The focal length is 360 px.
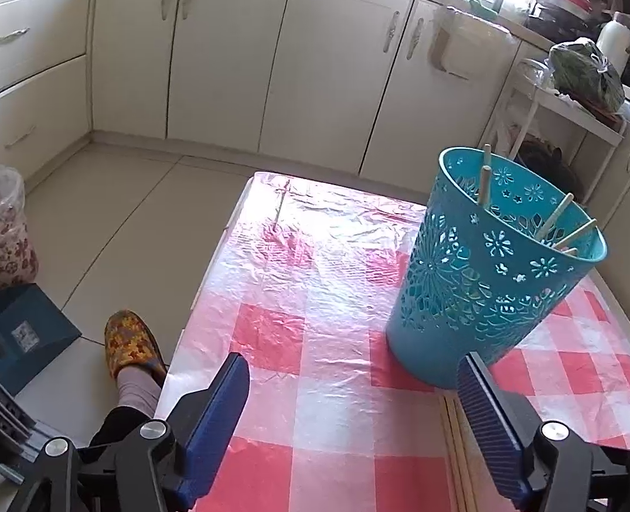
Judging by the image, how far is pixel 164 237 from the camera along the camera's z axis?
96.8 centimetres

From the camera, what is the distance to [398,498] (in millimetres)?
192

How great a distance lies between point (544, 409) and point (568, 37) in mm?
1537

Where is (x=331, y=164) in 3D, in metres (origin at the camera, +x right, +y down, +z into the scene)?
(0.055, -0.326, 1.255)

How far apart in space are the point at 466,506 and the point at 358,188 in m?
1.195

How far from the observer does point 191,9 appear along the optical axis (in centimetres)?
92.3

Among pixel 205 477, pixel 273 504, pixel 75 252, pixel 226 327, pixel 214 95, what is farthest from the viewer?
pixel 214 95

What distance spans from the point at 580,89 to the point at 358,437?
1027 millimetres

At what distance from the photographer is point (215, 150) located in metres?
1.265

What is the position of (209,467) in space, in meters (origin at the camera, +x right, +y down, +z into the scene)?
(-0.028, 0.053, 0.078)

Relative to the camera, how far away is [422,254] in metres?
0.233

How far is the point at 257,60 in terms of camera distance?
3.391 ft

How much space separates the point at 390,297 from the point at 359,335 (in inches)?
2.38

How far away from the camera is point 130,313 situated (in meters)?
0.658

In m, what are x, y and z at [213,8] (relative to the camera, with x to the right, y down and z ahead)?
(-0.345, -0.784, 0.921)

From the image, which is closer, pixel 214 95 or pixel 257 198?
pixel 257 198

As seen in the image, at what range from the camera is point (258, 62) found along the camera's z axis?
104.0 cm

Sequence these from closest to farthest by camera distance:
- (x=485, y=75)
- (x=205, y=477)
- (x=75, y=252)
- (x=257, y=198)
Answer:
(x=205, y=477)
(x=257, y=198)
(x=75, y=252)
(x=485, y=75)

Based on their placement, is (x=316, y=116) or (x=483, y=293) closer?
(x=483, y=293)

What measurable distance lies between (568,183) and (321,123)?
85.9 cm

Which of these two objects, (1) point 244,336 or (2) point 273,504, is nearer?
(2) point 273,504

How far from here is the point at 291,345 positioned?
0.273 metres

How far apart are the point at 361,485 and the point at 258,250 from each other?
0.739 ft
